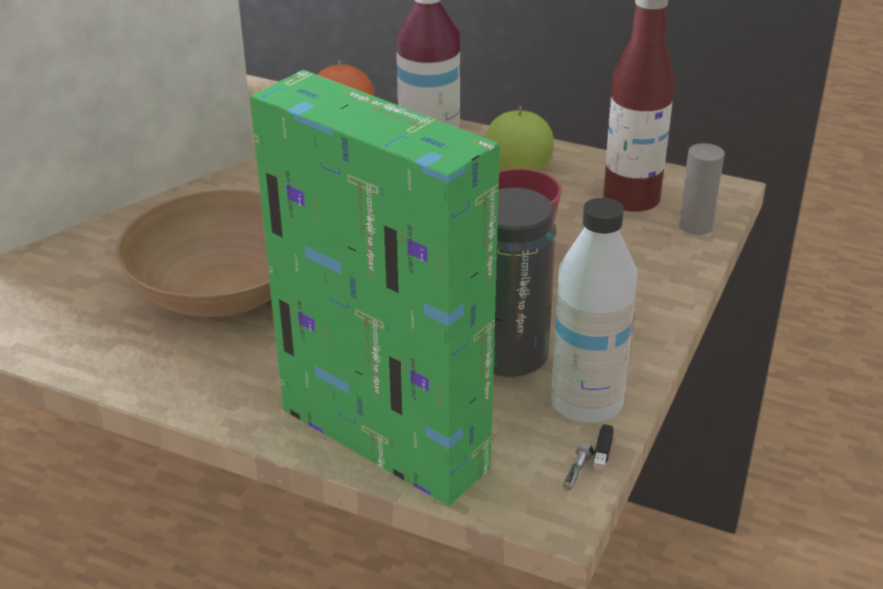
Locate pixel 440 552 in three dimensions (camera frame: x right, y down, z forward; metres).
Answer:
(-0.002, 0.418, 1.972)

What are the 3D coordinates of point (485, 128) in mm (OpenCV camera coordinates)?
(50, -191, 1402)

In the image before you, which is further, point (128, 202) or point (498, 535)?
point (128, 202)

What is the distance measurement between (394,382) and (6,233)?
509mm

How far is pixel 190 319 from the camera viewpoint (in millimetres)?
1107

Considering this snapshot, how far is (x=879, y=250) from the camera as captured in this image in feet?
8.779

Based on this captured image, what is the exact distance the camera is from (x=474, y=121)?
1.775 m

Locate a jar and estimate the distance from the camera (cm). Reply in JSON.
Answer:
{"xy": [523, 282], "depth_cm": 97.5}

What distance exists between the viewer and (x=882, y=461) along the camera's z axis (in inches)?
84.20

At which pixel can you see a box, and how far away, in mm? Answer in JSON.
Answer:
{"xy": [382, 277], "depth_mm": 837}

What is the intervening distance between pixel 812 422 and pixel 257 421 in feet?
4.874

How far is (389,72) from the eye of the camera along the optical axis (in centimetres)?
179.1

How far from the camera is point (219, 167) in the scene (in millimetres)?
1325

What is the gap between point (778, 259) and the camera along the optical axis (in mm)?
1687

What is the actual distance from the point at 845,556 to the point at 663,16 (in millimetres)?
1150

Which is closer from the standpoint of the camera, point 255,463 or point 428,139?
point 428,139

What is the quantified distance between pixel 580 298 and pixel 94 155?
1.823 feet

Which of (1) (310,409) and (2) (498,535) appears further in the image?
(1) (310,409)

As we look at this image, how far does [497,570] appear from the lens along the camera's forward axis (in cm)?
194.1
